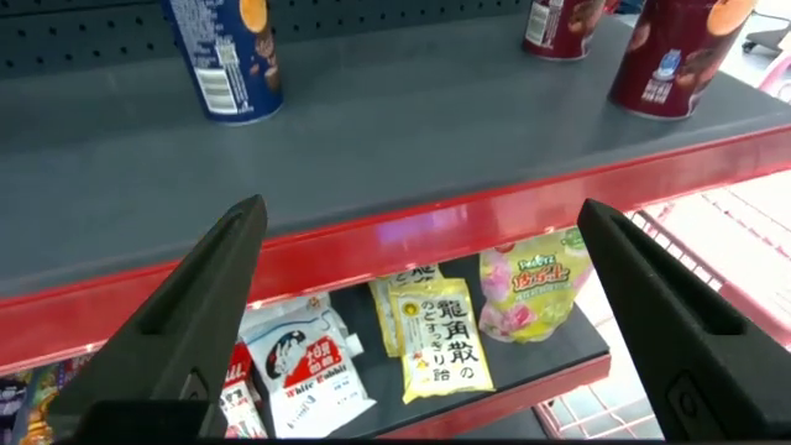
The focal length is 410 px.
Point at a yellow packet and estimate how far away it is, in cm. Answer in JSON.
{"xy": [435, 336], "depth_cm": 61.6}
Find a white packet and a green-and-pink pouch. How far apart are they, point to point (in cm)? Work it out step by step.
White packet: at (303, 365), depth ≈ 57.1 cm
Green-and-pink pouch: at (532, 288), depth ≈ 57.8 cm
Gap in the image plane ≈ 34.0 cm
Depth gap = 57.8 - 57.1 = 0.7 cm
Total distance = √(gap in the image plane² + depth gap²) = √(34.0² + 0.7²) = 34.0 cm
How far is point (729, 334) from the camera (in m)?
0.082
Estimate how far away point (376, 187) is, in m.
0.259
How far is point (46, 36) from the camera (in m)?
0.380
